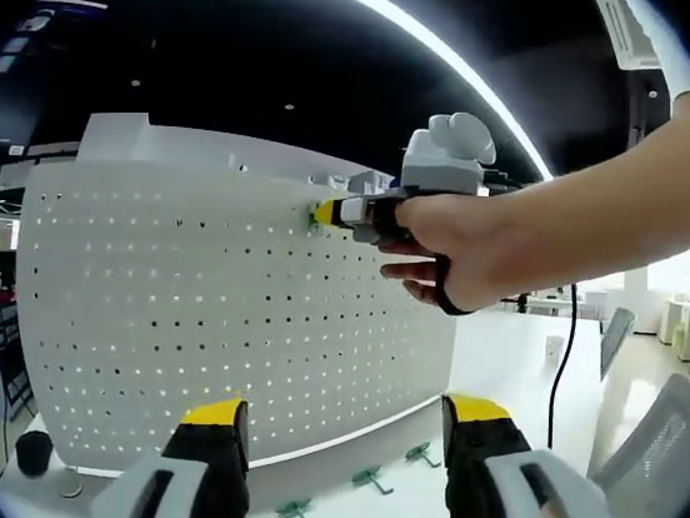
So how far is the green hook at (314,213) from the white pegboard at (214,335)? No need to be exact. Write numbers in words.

eighteen centimetres

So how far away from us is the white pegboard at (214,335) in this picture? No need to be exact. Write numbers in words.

twenty-five centimetres

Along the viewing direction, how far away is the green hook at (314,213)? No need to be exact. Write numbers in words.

thirty-one centimetres

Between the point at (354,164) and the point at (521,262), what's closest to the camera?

the point at (521,262)

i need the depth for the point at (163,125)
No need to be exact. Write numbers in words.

two hundred ten centimetres

